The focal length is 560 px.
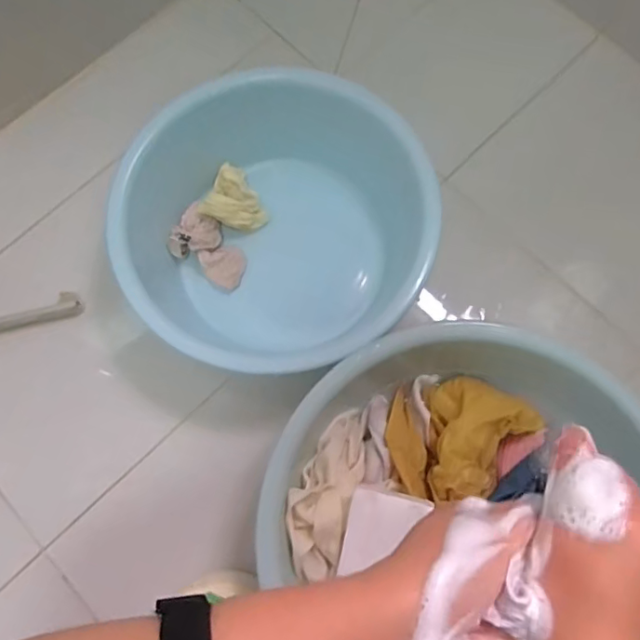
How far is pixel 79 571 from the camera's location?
576mm

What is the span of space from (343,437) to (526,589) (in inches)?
10.03

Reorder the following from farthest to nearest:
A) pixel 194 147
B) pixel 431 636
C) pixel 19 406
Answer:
1. pixel 19 406
2. pixel 194 147
3. pixel 431 636

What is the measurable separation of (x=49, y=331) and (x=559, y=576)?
2.013 feet

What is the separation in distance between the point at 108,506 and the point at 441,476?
35.1 centimetres

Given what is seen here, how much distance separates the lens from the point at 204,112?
0.568m

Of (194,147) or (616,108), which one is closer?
(194,147)

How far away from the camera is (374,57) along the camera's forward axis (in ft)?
2.477

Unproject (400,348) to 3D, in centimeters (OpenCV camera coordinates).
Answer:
(7.1, 2.5, 49.2)

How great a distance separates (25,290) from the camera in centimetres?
69.1

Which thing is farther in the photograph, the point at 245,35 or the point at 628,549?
the point at 245,35

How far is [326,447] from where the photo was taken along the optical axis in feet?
1.637

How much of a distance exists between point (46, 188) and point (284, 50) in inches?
14.77

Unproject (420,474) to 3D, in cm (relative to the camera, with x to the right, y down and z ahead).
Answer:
(8.9, 13.8, 49.7)

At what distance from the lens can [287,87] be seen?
56.3 cm

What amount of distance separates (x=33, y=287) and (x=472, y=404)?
54.4 centimetres

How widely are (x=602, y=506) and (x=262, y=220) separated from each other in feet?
1.530

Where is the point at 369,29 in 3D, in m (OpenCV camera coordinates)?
(0.066, -0.388, 0.746)

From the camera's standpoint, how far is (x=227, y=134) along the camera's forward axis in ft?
1.981

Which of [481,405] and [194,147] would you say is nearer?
[481,405]

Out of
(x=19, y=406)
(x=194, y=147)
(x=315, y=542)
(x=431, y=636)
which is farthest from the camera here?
(x=19, y=406)

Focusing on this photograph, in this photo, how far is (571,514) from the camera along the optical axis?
0.269 meters

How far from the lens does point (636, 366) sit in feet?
2.001
